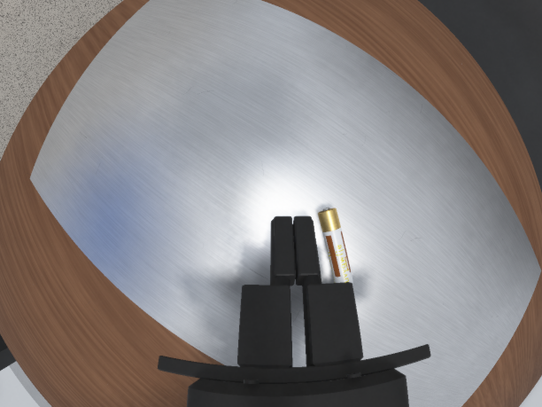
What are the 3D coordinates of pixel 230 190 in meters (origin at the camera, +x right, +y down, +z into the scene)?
(-0.022, -0.007, 0.122)

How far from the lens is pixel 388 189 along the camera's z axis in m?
0.124

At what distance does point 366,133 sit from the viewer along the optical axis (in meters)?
0.124

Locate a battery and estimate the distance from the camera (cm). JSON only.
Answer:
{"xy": [335, 245], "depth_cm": 11.2}

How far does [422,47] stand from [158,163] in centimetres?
22.7

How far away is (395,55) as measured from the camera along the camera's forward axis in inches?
5.07

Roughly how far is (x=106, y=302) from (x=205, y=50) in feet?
0.631

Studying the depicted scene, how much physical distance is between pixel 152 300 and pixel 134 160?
89 millimetres

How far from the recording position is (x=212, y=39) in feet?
0.408

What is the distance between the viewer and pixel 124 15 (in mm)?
127

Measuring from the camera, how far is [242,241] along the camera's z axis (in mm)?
122

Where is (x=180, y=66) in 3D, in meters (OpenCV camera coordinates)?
(-0.061, -0.093, 0.124)

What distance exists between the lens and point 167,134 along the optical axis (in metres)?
0.123

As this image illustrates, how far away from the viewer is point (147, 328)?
123mm

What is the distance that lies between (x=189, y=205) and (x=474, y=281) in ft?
0.731
